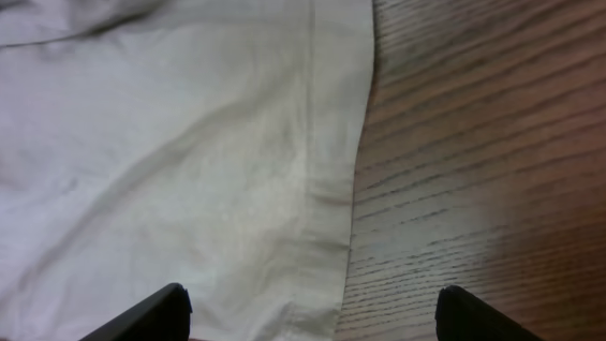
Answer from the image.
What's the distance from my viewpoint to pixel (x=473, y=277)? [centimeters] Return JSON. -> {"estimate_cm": 19.2}
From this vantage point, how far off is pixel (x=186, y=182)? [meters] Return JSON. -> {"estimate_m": 0.215}
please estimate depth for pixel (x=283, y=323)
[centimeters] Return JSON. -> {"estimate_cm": 22.1}
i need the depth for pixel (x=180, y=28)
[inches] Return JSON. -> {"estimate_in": 7.4}
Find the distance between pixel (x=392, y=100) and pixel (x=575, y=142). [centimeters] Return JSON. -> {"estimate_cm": 8.9}
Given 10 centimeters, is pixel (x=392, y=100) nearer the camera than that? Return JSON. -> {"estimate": false}
